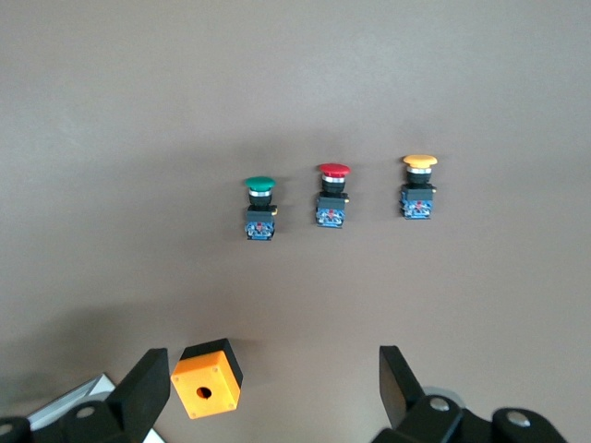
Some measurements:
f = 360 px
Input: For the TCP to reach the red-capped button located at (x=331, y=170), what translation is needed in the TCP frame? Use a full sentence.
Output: You'd move 5.4 cm to the right, 9.2 cm up and 28.4 cm forward.
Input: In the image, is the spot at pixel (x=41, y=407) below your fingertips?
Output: Yes.
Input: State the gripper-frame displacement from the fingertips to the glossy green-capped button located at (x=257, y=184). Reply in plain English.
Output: To get to the glossy green-capped button located at (x=257, y=184): 3.6 cm to the left, 7.5 cm up and 28.9 cm forward.
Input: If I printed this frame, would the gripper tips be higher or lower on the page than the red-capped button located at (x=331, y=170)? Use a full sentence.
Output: In the frame, the gripper tips appear lower than the red-capped button located at (x=331, y=170).
